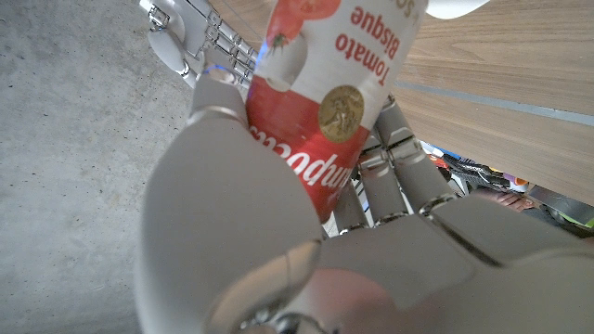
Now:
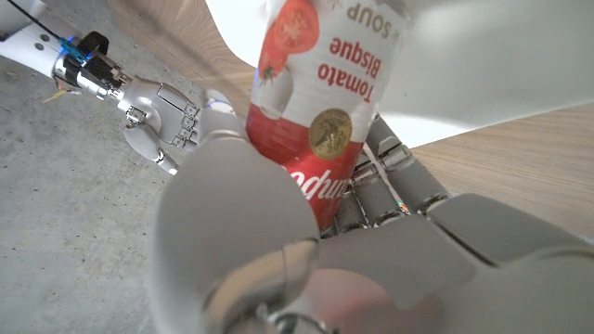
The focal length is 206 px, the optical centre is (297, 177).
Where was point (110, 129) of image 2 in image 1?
[114, 53]
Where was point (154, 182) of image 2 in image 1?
[163, 117]
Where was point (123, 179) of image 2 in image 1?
[132, 111]
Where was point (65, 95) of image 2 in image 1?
[60, 6]
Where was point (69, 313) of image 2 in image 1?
[93, 239]
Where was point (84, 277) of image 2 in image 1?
[104, 207]
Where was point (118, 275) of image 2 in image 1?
[135, 208]
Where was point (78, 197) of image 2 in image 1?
[88, 126]
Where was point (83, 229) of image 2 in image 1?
[97, 160]
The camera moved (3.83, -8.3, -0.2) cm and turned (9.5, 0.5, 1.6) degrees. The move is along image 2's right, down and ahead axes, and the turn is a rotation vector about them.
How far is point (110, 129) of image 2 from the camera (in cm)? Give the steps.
Same point in image 1: (114, 53)
Lens distortion: small, but non-square pixels can throw off triangulation
Depth: about 68.4 cm
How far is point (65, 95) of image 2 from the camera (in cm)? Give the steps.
Same point in image 1: (60, 6)
Lens distortion: small, but non-square pixels can throw off triangulation
Depth: about 60.5 cm
